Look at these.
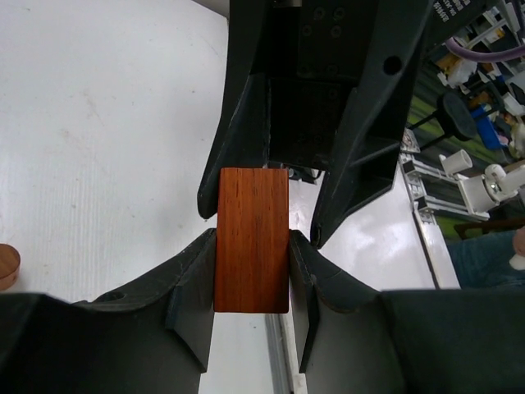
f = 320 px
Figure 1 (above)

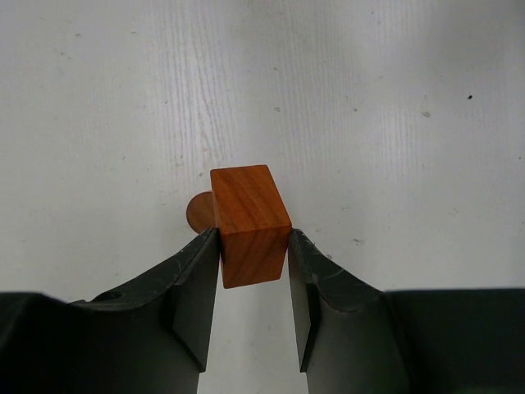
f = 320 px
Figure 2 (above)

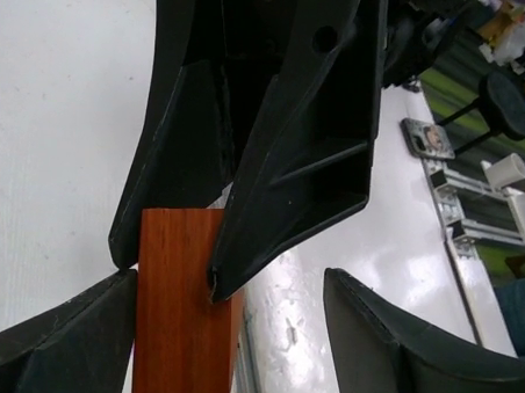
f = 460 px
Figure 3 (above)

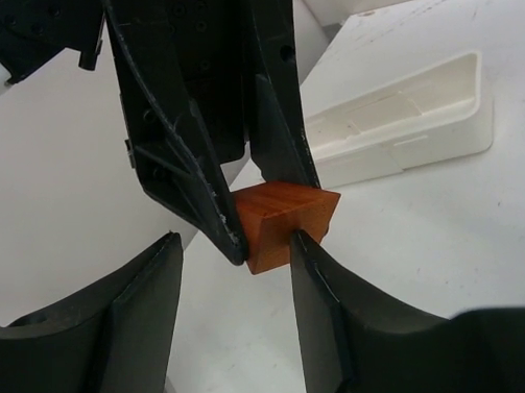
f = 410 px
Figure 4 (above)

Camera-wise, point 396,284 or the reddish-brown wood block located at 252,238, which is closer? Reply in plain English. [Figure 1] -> Between point 396,284 and the reddish-brown wood block located at 252,238, the one that comes first in depth is the reddish-brown wood block located at 252,238.
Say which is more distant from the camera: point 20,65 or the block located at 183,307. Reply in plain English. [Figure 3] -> Of point 20,65 and the block located at 183,307, the one sitting further away is point 20,65.
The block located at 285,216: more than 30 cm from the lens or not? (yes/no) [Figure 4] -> No.
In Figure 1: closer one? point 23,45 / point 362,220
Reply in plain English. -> Of point 23,45 and point 362,220, the camera is closer to point 23,45.
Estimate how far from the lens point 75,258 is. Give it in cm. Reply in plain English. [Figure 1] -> The z-distance from the camera to point 75,258 is 33.1 cm.
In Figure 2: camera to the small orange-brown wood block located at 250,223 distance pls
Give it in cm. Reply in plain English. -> The distance from the camera to the small orange-brown wood block located at 250,223 is 13.2 cm.
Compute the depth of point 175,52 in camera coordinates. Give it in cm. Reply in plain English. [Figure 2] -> Measured from the camera, point 175,52 is 25.3 cm away.
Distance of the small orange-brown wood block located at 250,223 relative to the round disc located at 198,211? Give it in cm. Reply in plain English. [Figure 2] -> The actual distance between the round disc located at 198,211 and the small orange-brown wood block located at 250,223 is close to 8.0 cm.
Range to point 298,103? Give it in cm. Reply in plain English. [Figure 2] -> In camera coordinates, point 298,103 has a depth of 26.0 cm.
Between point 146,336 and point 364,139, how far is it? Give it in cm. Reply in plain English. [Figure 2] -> Going straight from point 364,139 to point 146,336 covers 24.1 cm.
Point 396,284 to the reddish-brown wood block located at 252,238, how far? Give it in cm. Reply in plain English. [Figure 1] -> The distance separating point 396,284 and the reddish-brown wood block located at 252,238 is roughly 62.8 cm.
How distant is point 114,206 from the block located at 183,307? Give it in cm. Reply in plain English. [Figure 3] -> Taking depth into account, the block located at 183,307 and point 114,206 are 32.9 cm apart.
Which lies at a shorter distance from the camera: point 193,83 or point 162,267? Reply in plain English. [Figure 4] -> Of point 193,83 and point 162,267, the one in front from the camera's view is point 162,267.
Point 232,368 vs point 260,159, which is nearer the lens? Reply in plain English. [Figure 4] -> Between point 260,159 and point 232,368, the nearer to the camera turns out to be point 260,159.
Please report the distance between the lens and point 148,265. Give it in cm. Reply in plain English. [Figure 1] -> Looking through the camera, point 148,265 is about 37.4 cm away.
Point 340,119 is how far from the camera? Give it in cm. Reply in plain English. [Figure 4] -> Along the camera's viewing axis, point 340,119 is 54.5 cm out.
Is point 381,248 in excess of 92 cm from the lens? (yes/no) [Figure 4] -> No.
